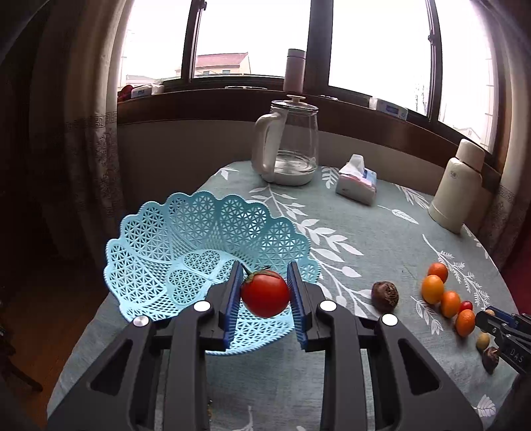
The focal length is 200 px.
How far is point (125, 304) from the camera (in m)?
0.122
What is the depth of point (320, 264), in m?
0.266
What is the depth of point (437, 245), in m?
0.312
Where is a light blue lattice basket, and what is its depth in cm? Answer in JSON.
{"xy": [179, 247], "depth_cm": 23.9}
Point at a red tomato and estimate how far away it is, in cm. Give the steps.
Position in the image: (264, 290)
Edges: (244, 303), (286, 283)
Size in the image = √((286 - 244)² + (303 - 283)²) = 47 px
Real size ≈ 2.4 cm
Distance from the camera = focal length · real size / size in the image = 200 · 2.4 / 47 = 10.2 cm
